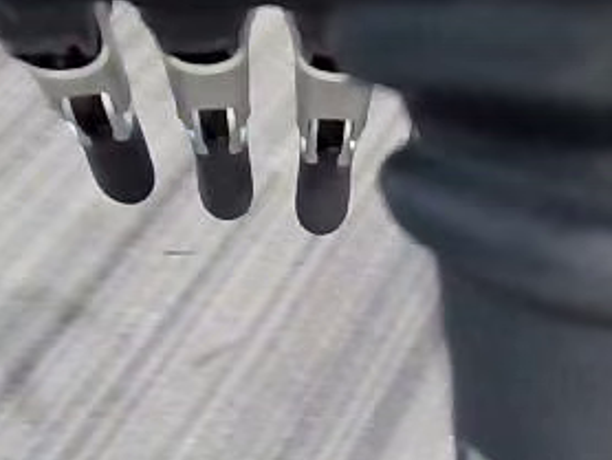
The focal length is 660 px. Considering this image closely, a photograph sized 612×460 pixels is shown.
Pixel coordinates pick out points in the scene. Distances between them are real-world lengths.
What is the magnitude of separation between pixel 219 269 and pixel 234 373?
0.341 feet

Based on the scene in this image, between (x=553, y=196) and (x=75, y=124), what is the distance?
124mm

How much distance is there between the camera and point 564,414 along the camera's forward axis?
72 mm

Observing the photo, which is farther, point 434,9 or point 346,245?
point 346,245

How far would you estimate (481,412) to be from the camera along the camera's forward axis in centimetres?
8.0

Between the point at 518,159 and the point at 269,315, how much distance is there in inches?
23.62

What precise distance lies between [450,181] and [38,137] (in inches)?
25.52

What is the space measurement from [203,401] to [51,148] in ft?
0.914

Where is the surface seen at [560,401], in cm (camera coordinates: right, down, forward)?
(2.8, 1.9, 7.1)

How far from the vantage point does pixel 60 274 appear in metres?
0.608

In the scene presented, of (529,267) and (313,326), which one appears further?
(313,326)

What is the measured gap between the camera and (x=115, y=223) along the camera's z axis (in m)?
0.642

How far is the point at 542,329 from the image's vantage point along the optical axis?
0.066 meters

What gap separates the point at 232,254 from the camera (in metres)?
0.666

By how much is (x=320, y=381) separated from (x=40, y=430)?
25.8 cm

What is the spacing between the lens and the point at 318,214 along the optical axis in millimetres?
208

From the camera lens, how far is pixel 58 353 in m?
0.581

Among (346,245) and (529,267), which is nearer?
(529,267)

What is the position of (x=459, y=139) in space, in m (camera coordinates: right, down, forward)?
(0.015, -0.008, 0.065)

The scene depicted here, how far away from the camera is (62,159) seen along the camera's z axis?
65.0cm

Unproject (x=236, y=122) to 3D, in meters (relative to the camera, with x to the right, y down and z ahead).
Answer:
(-0.018, -0.027, 0.178)
